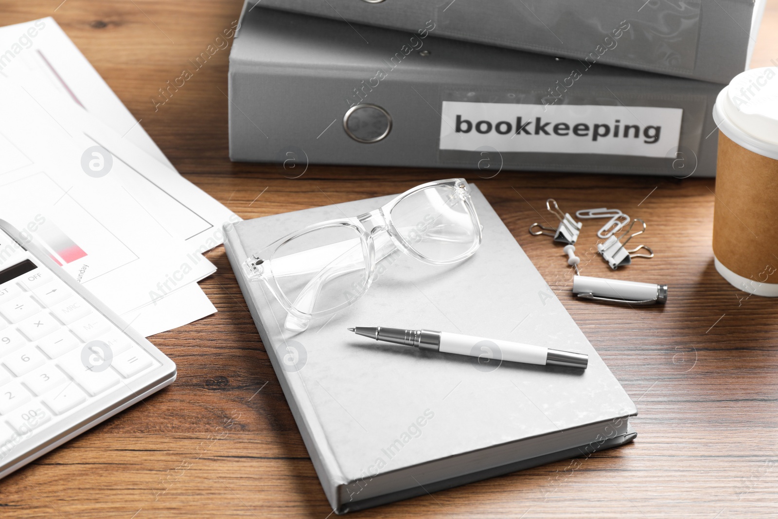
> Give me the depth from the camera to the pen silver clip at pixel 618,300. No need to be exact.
53 cm
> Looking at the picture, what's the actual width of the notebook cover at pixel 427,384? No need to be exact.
15 cm
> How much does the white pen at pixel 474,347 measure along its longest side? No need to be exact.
11 cm
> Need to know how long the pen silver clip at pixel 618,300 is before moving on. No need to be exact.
4 cm
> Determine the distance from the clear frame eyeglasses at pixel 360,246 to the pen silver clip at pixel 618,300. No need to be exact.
14 cm
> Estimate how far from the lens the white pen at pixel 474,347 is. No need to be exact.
47 cm
